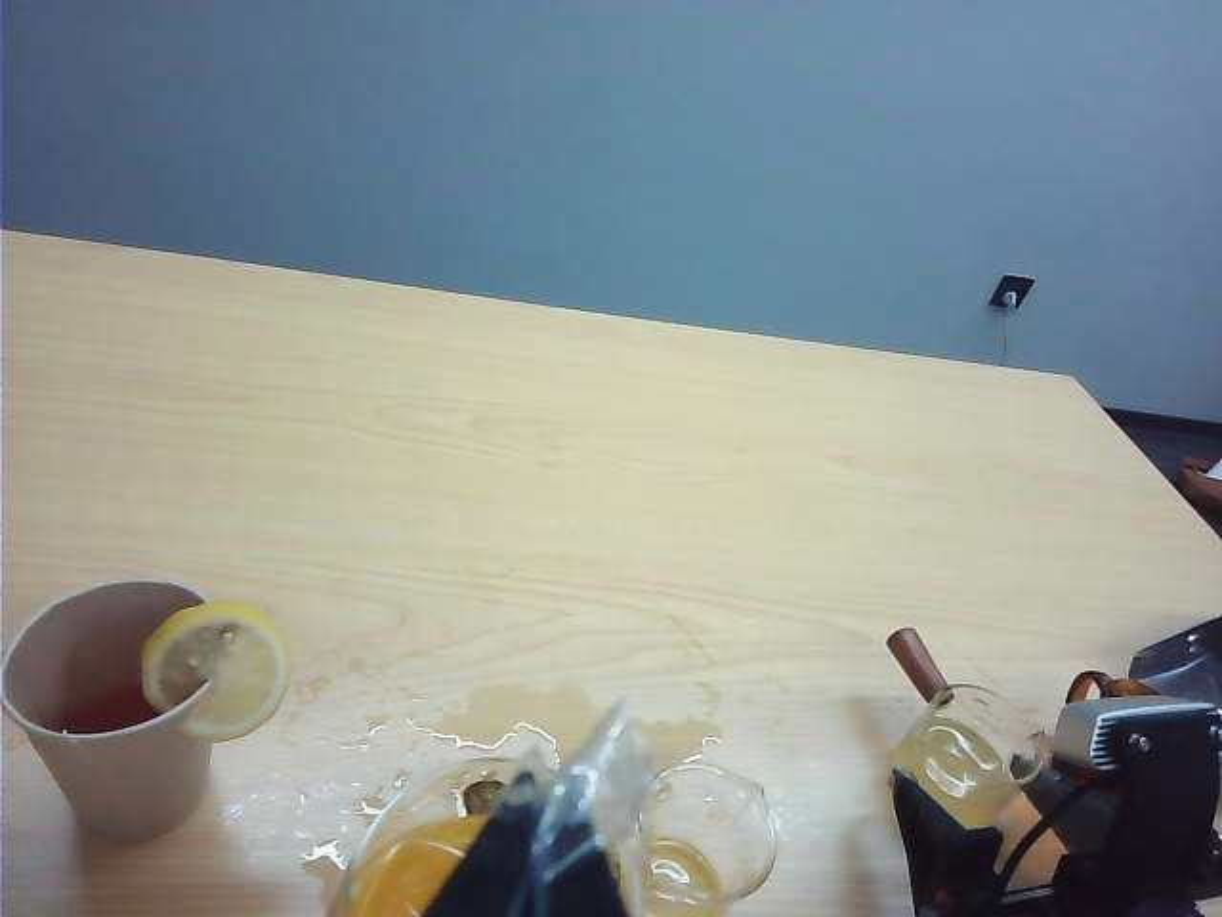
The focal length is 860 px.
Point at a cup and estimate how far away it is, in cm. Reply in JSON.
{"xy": [128, 772], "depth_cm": 32.5}
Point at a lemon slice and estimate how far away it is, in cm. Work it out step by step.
Location: (226, 644)
Opposite edges: (214, 602), (214, 740)
Size in the image = 740 - 602 = 138 px
Real size ≈ 5.1 cm
Distance = focal length × real size / size in the image = 860 × 5.1 / 138 = 31.8 cm
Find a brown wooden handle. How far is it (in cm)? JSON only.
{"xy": [905, 644], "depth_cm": 50.1}
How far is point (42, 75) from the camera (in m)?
1.57
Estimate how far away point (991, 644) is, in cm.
58.5
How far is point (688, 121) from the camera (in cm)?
182.1
